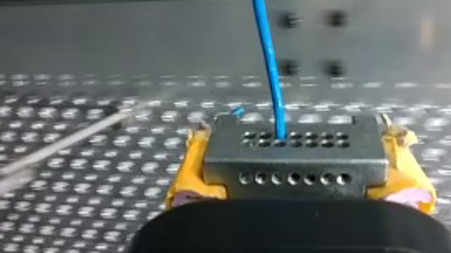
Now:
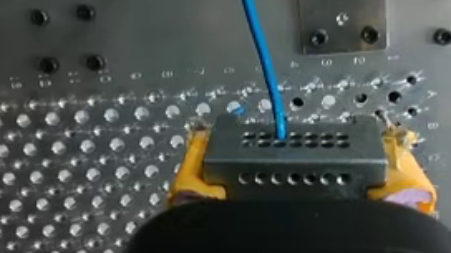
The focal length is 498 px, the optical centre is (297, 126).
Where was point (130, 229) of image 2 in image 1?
hidden
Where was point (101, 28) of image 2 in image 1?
[345, 36]
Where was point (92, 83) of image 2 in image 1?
[325, 89]
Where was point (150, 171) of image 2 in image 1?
hidden
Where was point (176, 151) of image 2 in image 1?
hidden
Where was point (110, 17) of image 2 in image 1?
[355, 24]
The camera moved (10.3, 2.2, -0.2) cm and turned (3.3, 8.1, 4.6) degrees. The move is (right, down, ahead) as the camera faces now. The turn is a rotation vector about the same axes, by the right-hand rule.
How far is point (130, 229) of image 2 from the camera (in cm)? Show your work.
Match in image 1: hidden, so can't triangulate
Estimated depth ≈ 34.5 cm
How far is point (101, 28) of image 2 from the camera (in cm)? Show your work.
Match in image 1: (345, 36)
Lens distortion: small
Corrected for the turn = (345, 36) rotated by (-3.3, -8.1, -4.6) degrees = (268, 65)
Parallax in x = 268 − 101 = 167 px
Pixels from centre = 268 − 297 = -29 px
Depth = (focal length × move right − pixels from centre × move ahead) / parallax = (498 × 10.3 − (-29) × (-0.2)) / 167 = (5129.4 − 5.8) / 167 = 5123.6 / 167 = 30.7 cm
